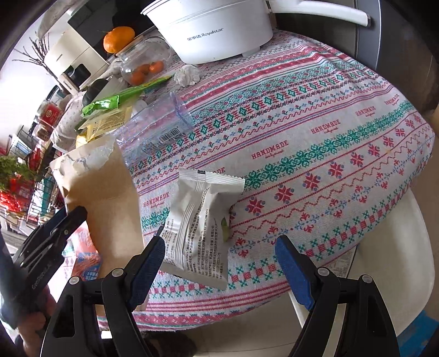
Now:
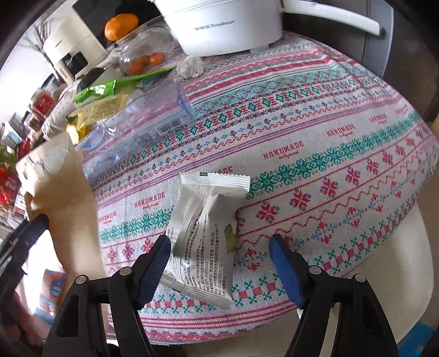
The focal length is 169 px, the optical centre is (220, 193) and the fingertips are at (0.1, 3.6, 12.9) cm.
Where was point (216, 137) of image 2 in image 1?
[211, 142]
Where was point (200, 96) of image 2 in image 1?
[197, 103]
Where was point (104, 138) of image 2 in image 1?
[114, 147]
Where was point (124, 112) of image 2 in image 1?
[129, 123]
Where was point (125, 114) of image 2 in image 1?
[130, 125]
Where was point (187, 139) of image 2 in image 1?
[187, 145]
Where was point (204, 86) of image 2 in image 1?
[200, 94]
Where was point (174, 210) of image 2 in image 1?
[173, 204]
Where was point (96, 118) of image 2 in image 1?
[104, 129]
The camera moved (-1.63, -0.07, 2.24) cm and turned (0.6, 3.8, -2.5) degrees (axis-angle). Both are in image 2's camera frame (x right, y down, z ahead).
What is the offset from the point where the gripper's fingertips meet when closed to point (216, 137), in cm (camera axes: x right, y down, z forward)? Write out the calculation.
Same point in image 1: (211, 142)
Lens distortion: small
Without the rotation = (211, 142) rotated by (-0.6, -3.8, 2.5) degrees = (202, 143)
Parallax in x = 202 - 216 = -14 px
Pixels from centre = 202 - 220 = -18 px
Depth = (focal length × move right - pixels from centre × move ahead) / parallax = (169 × (-1.63) - (-18) × 2.24) / (-14) = (-275.47 - (-40.32)) / (-14) = -235.15 / (-14) = 16.8 cm
Right of the camera ≈ -0.4 cm
Down from the camera ≈ -5.8 cm
From the fingertips = (right, down, depth) - fingertips = (-0.4, -5.8, 16.8) - (0.1, 3.6, 12.9) = (-0.5, -9.4, 3.9) cm
Between the fingers? no
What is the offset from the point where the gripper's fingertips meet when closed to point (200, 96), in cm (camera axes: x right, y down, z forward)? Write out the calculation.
Same point in image 1: (197, 103)
Lens distortion: noticeable, but triangulation still works here
Without the rotation = (197, 103) rotated by (-0.6, -3.8, 2.5) degrees = (190, 103)
Parallax in x = 190 - 200 = -10 px
Pixels from centre = 190 - 220 = -30 px
Depth = (focal length × move right - pixels from centre × move ahead) / parallax = (169 × (-1.63) - (-30) × 2.24) / (-10) = (-275.47 - (-67.2)) / (-10) = -208.27 / (-10) = 20.8 cm
Right of the camera ≈ -2.8 cm
Down from the camera ≈ -13.6 cm
From the fingertips = (right, down, depth) - fingertips = (-2.8, -13.6, 20.8) - (0.1, 3.6, 12.9) = (-2.9, -17.2, 7.9) cm
Between the fingers? no
